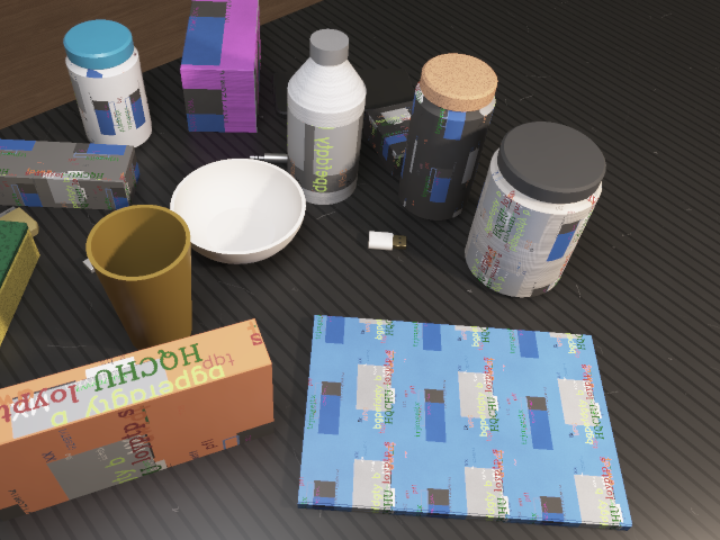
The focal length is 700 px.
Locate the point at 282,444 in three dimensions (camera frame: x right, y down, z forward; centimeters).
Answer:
(-5.3, 12.1, 47.8)

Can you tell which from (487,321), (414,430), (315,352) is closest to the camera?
(414,430)

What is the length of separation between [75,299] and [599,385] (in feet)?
1.328

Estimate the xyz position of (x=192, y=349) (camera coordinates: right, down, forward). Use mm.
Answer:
(-100, 47, 413)

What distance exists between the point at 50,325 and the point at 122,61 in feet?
0.752

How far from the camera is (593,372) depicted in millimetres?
526

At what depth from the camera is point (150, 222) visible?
1.569 feet

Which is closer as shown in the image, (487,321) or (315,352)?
(315,352)

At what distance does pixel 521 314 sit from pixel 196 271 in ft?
0.877

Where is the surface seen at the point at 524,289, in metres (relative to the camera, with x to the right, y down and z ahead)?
(0.132, 0.016, 0.562)

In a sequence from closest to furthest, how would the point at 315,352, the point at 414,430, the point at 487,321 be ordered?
the point at 414,430
the point at 315,352
the point at 487,321

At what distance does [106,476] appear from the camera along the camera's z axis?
43.7 cm

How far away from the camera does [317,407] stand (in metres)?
0.488

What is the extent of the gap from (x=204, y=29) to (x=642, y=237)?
17.80 inches

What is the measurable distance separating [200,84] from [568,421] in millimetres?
427

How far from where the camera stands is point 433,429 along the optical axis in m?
0.485

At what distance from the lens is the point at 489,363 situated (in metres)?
0.523

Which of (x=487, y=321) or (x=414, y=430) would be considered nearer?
(x=414, y=430)

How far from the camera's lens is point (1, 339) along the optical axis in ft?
1.666

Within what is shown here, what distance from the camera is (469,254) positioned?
1.903ft

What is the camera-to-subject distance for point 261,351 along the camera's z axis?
0.416 meters

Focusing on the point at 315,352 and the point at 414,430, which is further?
the point at 315,352

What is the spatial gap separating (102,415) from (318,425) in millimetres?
152
